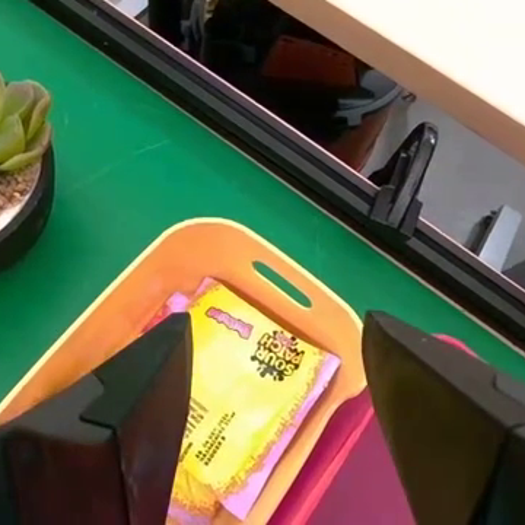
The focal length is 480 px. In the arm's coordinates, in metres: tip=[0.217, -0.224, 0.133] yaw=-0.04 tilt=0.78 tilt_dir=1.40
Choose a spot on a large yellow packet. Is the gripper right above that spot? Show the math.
Large yellow packet: at (263, 372)
Going straight down, the gripper lands at: (225, 409)
Offset right in the picture ≈ 0.017 m
Offset up in the picture ≈ 0.017 m
Picture right, in the arm's axes = (cos(yaw), sin(yaw)) = (cos(-0.04), sin(-0.04)) = (0.999, -0.040)
Picture up, in the arm's axes = (-sin(yaw), cos(yaw)) = (0.040, 0.999)
Move = offset right · picture right + offset up · picture up = 0.017 · (0.999, -0.040) + 0.017 · (0.040, 0.999) = (0.018, 0.016) m
Target = tip + move = (0.217, -0.224) + (0.018, 0.016) = (0.235, -0.208) m
Distance to move = √(0.018² + 0.016²) = 0.024 m
Lined up (within 0.02 m)? 0.024 ≥ 0.02, so no
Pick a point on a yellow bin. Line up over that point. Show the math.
Yellow bin: at (207, 248)
Going straight down, the gripper lands at: (225, 409)
Offset right in the picture ≈ -0.011 m
Offset up in the picture ≈ 0.070 m
Picture right, in the arm's axes = (cos(yaw), sin(yaw)) = (cos(-0.04), sin(-0.04)) = (0.999, -0.040)
Picture up, in the arm's axes = (-sin(yaw), cos(yaw)) = (0.040, 0.999)
Move = offset right · picture right + offset up · picture up = -0.011 · (0.999, -0.040) + 0.070 · (0.040, 0.999) = (-0.008, 0.070) m
Target = tip + move = (0.217, -0.224) + (-0.008, 0.070) = (0.209, -0.154) m
Distance to move = √((-0.008)² + 0.070²) = 0.070 m
Lined up before moving (within 0.02 m)? 0.070 ≥ 0.02, so no
